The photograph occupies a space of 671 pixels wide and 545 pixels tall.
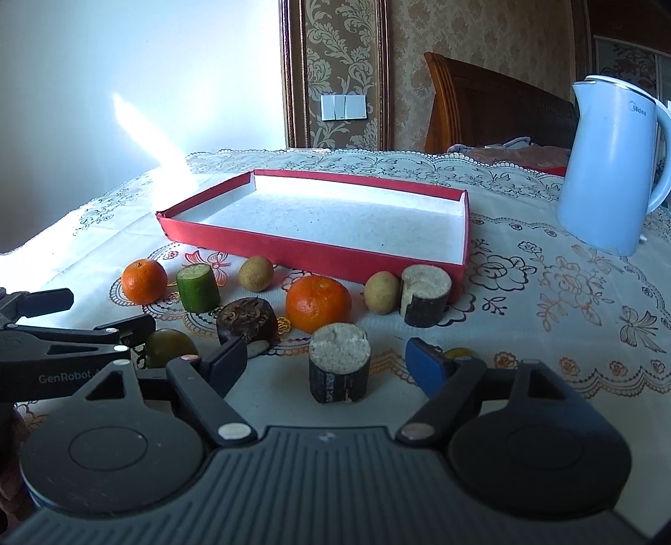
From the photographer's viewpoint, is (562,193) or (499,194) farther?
(499,194)

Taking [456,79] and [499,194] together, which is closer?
[499,194]

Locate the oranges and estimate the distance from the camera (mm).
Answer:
(318, 304), 195 mm

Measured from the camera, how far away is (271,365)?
187 millimetres

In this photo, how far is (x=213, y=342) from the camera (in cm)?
20.3

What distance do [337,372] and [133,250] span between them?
0.303m

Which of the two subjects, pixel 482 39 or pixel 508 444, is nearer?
pixel 508 444

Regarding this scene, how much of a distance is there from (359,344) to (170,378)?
10.7 centimetres

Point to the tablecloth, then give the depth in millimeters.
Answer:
[545,260], 271 millimeters

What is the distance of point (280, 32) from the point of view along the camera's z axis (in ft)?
2.506

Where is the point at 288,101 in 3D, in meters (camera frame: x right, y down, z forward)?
(-0.115, -0.514, 0.879)

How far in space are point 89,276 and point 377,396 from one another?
0.319 meters

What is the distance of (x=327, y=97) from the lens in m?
0.932

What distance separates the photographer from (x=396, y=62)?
1.017 m

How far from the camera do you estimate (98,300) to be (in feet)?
0.790

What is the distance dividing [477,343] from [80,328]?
1.043 feet

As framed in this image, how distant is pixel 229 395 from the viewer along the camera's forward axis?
0.166 meters

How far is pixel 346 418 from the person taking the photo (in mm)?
153

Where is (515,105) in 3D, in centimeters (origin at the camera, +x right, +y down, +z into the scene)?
(102.0, -86.0, 129.4)
